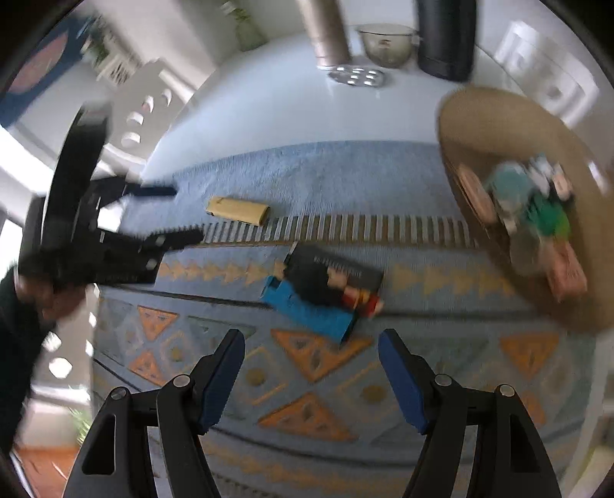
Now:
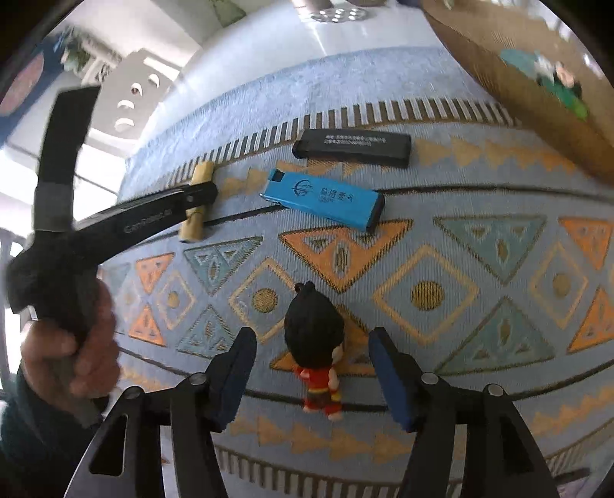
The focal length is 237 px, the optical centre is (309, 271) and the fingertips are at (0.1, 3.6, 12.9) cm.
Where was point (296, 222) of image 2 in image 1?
[285, 323]
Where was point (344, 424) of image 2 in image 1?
[307, 467]
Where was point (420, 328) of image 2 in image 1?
[367, 414]
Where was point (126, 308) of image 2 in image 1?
[127, 344]
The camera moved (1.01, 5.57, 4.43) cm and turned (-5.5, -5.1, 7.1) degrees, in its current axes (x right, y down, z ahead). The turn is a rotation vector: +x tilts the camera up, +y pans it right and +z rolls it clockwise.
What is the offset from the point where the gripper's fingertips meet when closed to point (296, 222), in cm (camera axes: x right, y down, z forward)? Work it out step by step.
In image 1: (285, 323)
Lens distortion: small
With the camera's turn undone = (285, 323) rotated by (5.5, 5.1, -7.1) degrees = (311, 301)
Parallax in y = 301 - 222 = 79 px
Pixels from centre = 301 - 271 = 30 px
Depth = (focal length · move down - pixels from centre · move ahead) / parallax = (237 · 5.57 - 30 · 4.43) / 79 = (1320.09 - 132.9) / 79 = 1187.19 / 79 = 15.0 cm
Right of the camera = (x - centre x) · depth / focal length = (296 - 309) · 15.0 / 237 = -0.8 cm
Down from the camera = (y - centre y) · depth / focal length = (222 - 271) · 15.0 / 237 = -3.1 cm
Offset = (right, down, depth) - fingertips = (-0.8, -3.1, 15.0) - (0.1, 3.6, 12.9) = (-0.9, -6.7, 2.1) cm
If I closed now, would that point be between the fingertips? no
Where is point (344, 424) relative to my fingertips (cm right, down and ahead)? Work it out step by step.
In image 1: (307, 467)
Lens distortion: too large to triangulate
Depth ≈ 11.4 cm
Right of the camera ≈ 2.0 cm
Down from the camera ≈ 8.7 cm
Offset = (right, down, depth) - fingertips = (2.0, 8.7, 11.4) - (0.1, 3.6, 12.9) = (1.9, 5.1, -1.5) cm
If I closed now, would that point be between the fingertips? no
